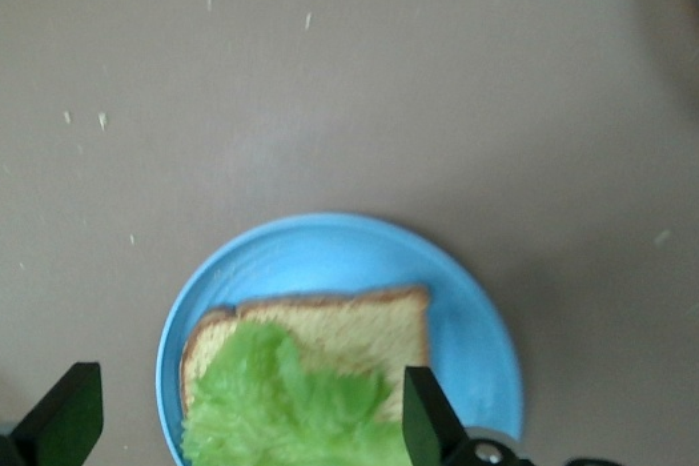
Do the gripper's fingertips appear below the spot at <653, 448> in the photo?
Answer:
no
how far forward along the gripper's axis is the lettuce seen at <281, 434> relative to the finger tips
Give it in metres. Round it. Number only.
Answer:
0.08
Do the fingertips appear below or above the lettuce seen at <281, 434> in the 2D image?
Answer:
above
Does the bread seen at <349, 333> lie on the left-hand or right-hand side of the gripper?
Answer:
right
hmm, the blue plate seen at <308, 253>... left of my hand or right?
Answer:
right
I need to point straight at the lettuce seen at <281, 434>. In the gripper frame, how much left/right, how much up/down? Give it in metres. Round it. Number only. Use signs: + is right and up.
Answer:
[0.01, -0.07]
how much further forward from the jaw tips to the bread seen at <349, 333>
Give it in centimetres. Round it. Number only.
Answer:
10
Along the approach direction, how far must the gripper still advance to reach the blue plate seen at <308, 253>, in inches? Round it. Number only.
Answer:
5
